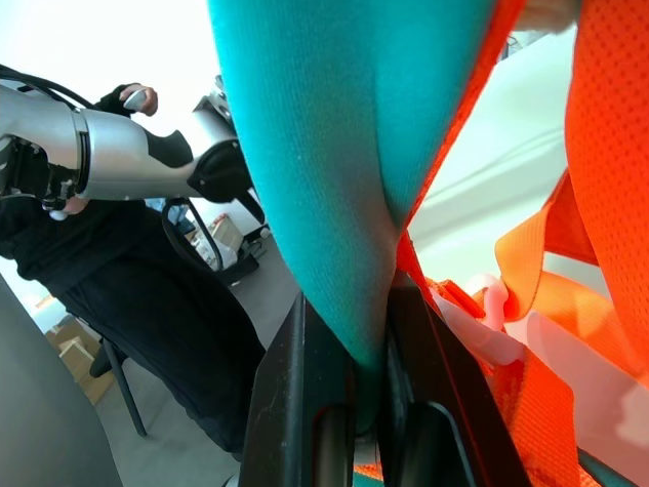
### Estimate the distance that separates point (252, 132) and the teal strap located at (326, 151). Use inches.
about 0.4 inches

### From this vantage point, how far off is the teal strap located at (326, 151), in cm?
about 5.6 centimetres

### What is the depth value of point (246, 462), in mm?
about 54 millimetres

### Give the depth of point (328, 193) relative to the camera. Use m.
about 0.057 metres

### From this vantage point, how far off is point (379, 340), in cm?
about 6.5 centimetres

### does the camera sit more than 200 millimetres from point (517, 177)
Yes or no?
yes

